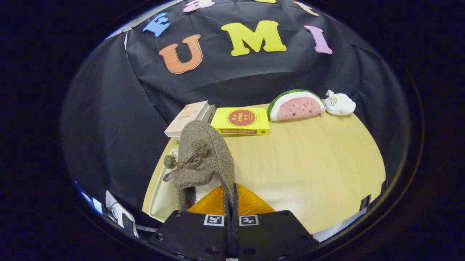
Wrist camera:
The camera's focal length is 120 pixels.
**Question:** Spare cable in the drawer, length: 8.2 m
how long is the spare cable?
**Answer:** 8.2 m

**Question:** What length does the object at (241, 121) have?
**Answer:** 10.2 in

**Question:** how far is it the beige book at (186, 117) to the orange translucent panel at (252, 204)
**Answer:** 22.4 in

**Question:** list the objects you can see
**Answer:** A grey-brown shoe with a bow, a yellow box, a beige book-like box, a watermelon slice, a small white object and colorful letters around a light wood table.

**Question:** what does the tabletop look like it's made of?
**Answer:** Light wood or wood laminate

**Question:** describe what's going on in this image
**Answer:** A fisheye view from a gripper shows a few items on a light round-edged table, with colorful letters on dark cloth behind it.

